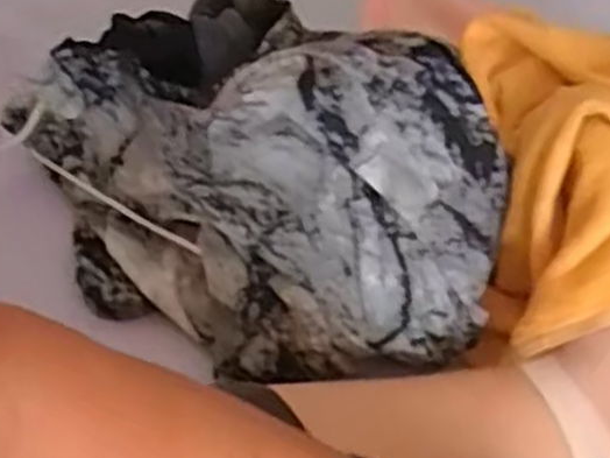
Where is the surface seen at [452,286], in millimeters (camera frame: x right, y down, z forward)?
(89, 34, 578)

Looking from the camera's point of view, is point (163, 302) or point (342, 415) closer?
point (342, 415)

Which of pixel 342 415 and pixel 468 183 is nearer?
pixel 342 415

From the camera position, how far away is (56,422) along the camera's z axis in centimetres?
31.4

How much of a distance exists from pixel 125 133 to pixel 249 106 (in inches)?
4.58

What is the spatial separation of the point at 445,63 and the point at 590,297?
0.179m

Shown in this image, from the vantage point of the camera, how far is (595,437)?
578 mm

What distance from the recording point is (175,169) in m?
0.615

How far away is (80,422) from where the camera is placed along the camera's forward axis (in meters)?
0.320

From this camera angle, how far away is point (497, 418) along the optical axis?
22.00 inches

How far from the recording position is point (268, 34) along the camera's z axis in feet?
2.322

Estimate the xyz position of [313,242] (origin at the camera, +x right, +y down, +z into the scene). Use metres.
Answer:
(0.005, 0.008, 0.568)

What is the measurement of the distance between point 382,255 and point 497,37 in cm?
18.1

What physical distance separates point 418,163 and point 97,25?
300 millimetres

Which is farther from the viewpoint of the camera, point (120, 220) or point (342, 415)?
point (120, 220)

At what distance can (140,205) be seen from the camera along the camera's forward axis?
62.5 cm

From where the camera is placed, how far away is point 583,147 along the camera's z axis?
0.554 metres

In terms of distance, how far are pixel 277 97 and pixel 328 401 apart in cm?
19.6

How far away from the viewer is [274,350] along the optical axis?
569 millimetres

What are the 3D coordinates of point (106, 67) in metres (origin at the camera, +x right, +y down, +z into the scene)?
(-0.145, -0.118, 0.674)

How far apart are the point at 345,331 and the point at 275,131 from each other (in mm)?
133
